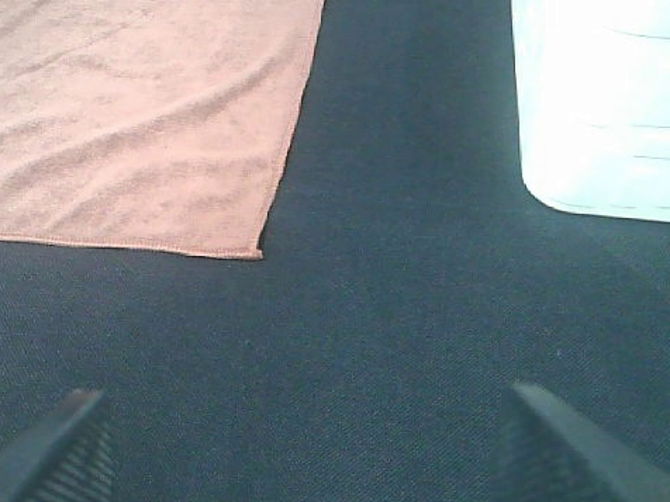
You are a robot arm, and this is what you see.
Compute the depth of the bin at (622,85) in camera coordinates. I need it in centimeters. ~39.1 cm
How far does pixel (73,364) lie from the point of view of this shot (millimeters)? ~400 mm
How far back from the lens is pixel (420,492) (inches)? ~14.1 in
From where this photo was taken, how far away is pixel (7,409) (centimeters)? ~38.1 cm
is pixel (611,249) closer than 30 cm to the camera no
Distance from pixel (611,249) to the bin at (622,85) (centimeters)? ~11.5 cm
